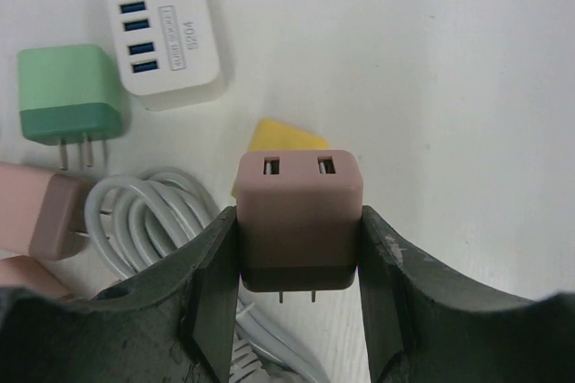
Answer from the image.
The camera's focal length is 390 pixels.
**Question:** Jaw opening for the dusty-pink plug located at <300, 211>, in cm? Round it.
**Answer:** ~4 cm

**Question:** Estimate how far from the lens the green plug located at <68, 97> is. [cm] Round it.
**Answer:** ~19 cm

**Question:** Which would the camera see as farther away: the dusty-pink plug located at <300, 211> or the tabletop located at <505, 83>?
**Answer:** The tabletop

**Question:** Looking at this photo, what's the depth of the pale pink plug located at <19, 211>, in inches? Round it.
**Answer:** ~7 in

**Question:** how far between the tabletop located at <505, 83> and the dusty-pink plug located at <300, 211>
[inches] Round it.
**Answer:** ~8 in

